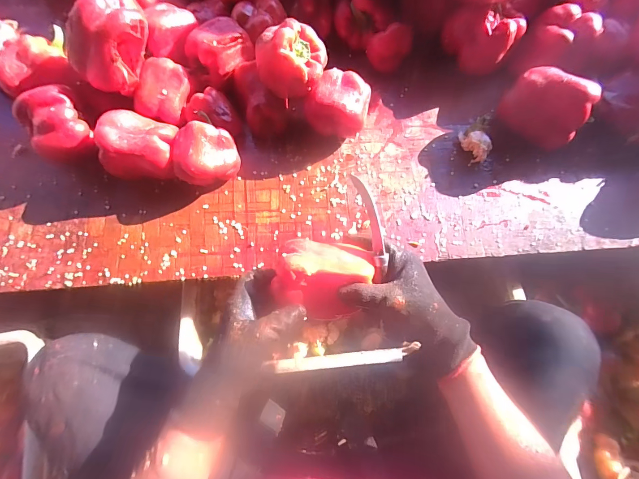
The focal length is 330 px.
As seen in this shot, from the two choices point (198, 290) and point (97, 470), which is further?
point (198, 290)

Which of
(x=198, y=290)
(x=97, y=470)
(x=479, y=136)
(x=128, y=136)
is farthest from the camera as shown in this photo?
(x=198, y=290)

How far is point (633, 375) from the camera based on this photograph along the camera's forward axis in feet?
1.909

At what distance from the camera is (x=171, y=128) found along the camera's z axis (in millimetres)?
455

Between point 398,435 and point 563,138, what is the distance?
17.29 inches

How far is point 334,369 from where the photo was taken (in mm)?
461

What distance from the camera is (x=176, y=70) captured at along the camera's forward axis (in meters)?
0.456

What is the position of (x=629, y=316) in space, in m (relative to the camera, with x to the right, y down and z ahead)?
(0.592, 0.146, 0.630)

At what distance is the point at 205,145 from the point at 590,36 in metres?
0.535

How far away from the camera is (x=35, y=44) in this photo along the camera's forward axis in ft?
1.535

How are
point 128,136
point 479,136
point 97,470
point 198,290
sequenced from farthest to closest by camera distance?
point 198,290 > point 479,136 > point 128,136 > point 97,470

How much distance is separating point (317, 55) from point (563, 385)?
0.465 metres

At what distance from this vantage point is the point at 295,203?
47.2 centimetres

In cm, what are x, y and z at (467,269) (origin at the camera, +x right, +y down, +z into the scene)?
(26.6, 5.4, 59.5)

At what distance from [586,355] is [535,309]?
6.0cm

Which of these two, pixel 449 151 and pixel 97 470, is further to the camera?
pixel 449 151

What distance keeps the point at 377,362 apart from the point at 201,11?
587 mm

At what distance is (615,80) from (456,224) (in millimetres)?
311

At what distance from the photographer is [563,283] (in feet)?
2.015

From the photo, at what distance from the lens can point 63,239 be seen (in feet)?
1.513

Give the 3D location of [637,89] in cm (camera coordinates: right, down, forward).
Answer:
(43.4, -20.4, 45.1)

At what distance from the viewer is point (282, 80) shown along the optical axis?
16.87 inches
